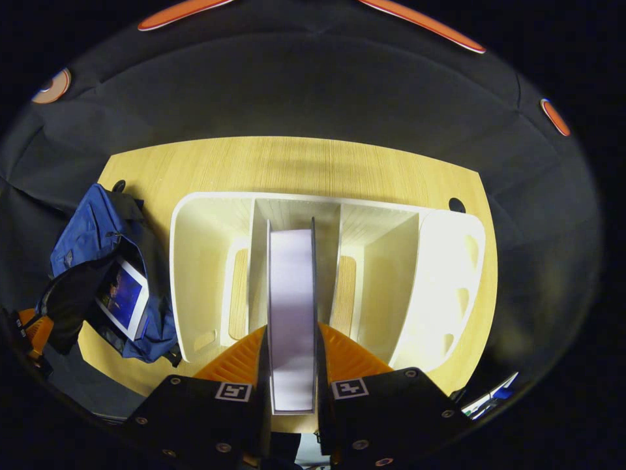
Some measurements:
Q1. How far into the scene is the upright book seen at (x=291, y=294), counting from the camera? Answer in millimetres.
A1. 133 millimetres.

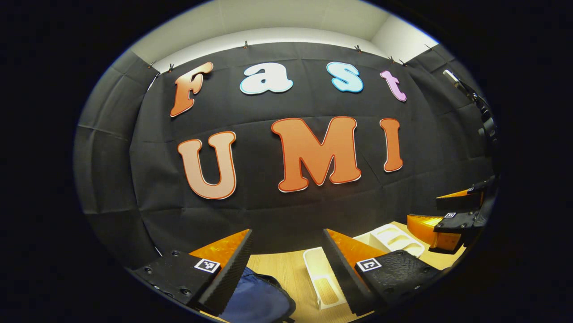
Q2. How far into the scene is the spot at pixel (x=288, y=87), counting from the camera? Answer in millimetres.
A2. 561 millimetres.

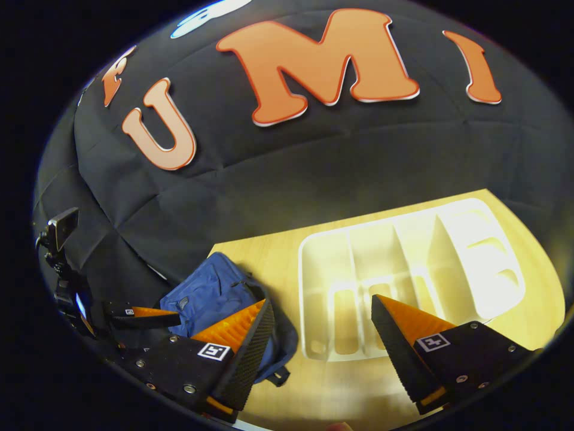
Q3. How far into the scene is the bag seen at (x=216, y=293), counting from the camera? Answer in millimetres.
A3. 402 millimetres.

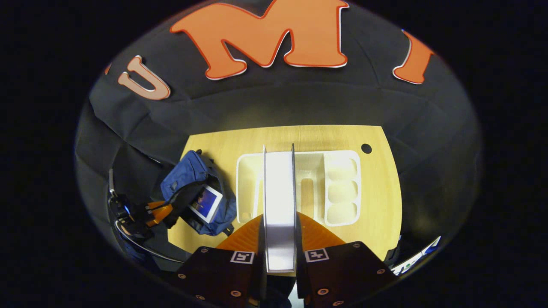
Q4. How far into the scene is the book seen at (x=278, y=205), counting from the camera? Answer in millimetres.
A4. 122 millimetres.

